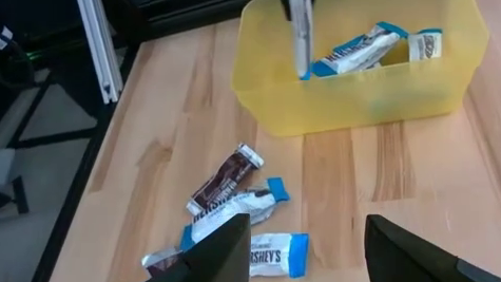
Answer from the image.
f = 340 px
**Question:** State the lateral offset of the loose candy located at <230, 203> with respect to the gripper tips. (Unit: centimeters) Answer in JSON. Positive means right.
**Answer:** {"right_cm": -5.1}

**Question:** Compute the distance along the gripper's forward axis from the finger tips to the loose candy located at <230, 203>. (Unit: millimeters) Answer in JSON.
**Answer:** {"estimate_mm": 147}

